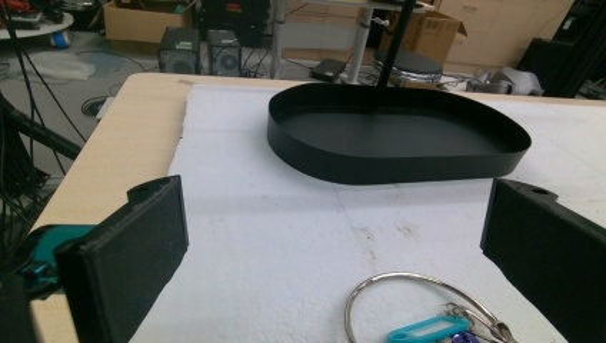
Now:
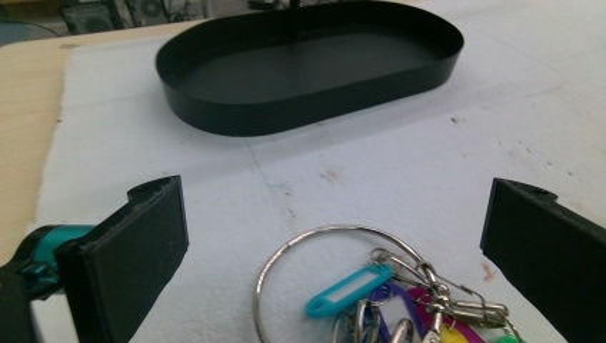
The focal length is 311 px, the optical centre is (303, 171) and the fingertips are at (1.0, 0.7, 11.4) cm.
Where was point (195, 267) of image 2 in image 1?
[289, 280]
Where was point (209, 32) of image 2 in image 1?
[308, 91]
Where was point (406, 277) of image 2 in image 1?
[481, 334]
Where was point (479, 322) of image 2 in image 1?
out of view
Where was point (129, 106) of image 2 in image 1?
[237, 137]
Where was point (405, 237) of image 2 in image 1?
[477, 299]
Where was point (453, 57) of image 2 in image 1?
[519, 153]
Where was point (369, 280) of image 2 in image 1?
[446, 327]
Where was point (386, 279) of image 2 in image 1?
[463, 329]
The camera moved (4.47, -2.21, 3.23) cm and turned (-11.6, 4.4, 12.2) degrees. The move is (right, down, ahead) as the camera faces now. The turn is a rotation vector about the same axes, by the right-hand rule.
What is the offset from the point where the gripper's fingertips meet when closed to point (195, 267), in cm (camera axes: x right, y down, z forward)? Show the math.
In image 1: (289, 280)
Lens distortion: small
Without the rotation = (289, 280) rotated by (11.6, -4.4, -12.2) degrees = (282, 217)
Disparity in x = 282 - 195 = 87 px
Pixels from centre = 282 - 303 = -21 px
Depth = (focal length * move right - pixels from centre * move ahead) / disparity = (311 * 4.47 - (-21) * 3.23) / 87 = (1390.17 - (-67.83)) / 87 = 1458 / 87 = 16.8 cm
Right of the camera = (x - centre x) * depth / focal length = (195 - 303) * 16.8 / 311 = -5.8 cm
Down from the camera = (y - centre y) * depth / focal length = (267 - 171) * 16.8 / 311 = 5.2 cm
From the fingertips = (right, down, depth) - fingertips = (-5.8, 5.2, 16.8) - (1.0, 0.7, 11.4) = (-6.8, 4.5, 5.4) cm
Is that point where the fingertips would close? no
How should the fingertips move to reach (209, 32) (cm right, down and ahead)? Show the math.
In image 1: (308, 91)
Lens distortion: small
Without the rotation = (308, 91) rotated by (11.6, -4.4, -12.2) degrees = (258, 23)
Disparity in x = 258 - 209 = 49 px
Pixels from centre = 258 - 303 = -45 px
Depth = (focal length * move right - pixels from centre * move ahead) / disparity = (311 * 4.47 - (-45) * 3.23) / 49 = (1390.17 - (-145.35)) / 49 = 1535.52 / 49 = 31.3 cm
Right of the camera ~ -9.5 cm
Down from the camera ~ -14.2 cm
From the fingertips = (right, down, depth) - fingertips = (-9.5, -14.2, 31.3) - (1.0, 0.7, 11.4) = (-10.5, -14.9, 19.9) cm
Is that point where the fingertips would close? no
